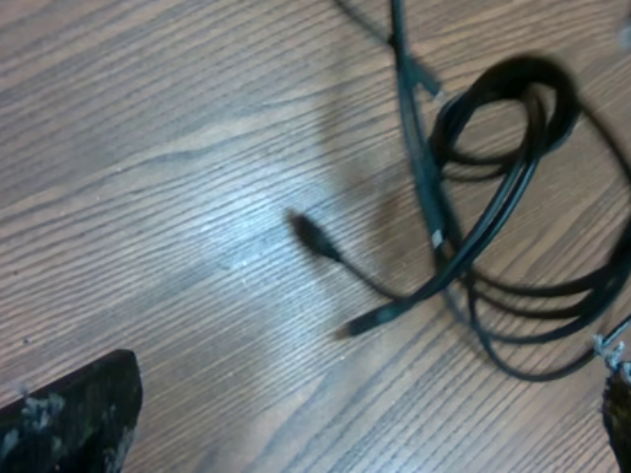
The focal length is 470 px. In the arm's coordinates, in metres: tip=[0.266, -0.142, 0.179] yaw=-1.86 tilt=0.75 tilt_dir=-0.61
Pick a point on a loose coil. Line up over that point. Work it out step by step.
Loose coil: at (496, 140)
Where the gripper would land: (286, 345)
Gap right in the image: about 0.142 m
Gap up in the image: about 0.146 m
Image right, in the arm's axes = (cos(yaw), sin(yaw)) = (cos(-1.86), sin(-1.86)) = (-0.285, -0.958)
Image up, in the arm's axes = (-sin(yaw), cos(yaw)) = (0.958, -0.285)
Move = gap right * image right + gap up * image up = 0.142 * (-0.285, -0.958) + 0.146 * (0.958, -0.285) = (0.099, -0.178) m
New position = tip + move = (0.266, -0.142) + (0.099, -0.178) = (0.365, -0.320) m
Length of the move = sqrt(0.099^2 + (-0.178)^2) = 0.204 m
Lined up already (within 0.02 m)? 0.204 >= 0.02, so no
